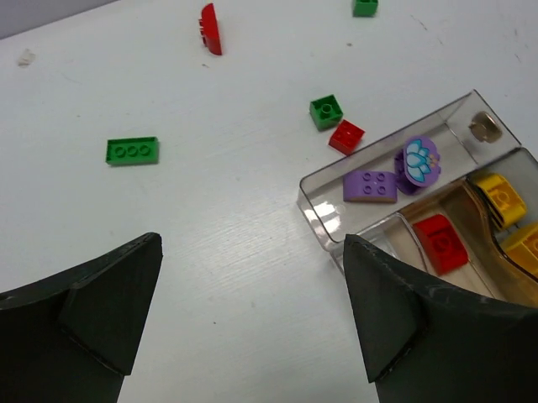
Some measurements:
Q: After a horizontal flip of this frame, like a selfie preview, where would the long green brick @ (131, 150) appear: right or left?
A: right
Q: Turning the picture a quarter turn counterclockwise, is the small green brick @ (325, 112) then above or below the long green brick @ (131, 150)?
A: above
